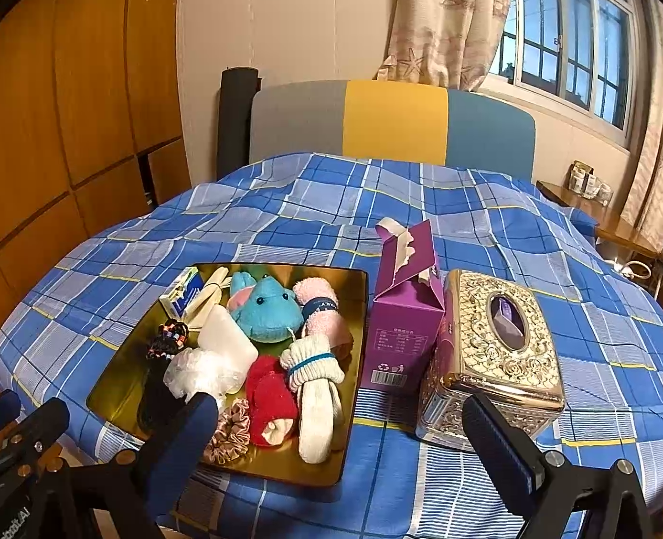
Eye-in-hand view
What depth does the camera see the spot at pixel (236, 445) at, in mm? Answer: about 216 millimetres
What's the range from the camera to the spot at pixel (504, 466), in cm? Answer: about 6.1 centimetres
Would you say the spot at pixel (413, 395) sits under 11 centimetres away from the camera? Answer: no
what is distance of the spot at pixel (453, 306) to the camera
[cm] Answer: about 25.1 centimetres
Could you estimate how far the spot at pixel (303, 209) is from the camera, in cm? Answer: about 70.5 centimetres
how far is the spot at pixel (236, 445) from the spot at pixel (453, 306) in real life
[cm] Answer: about 23.3 centimetres
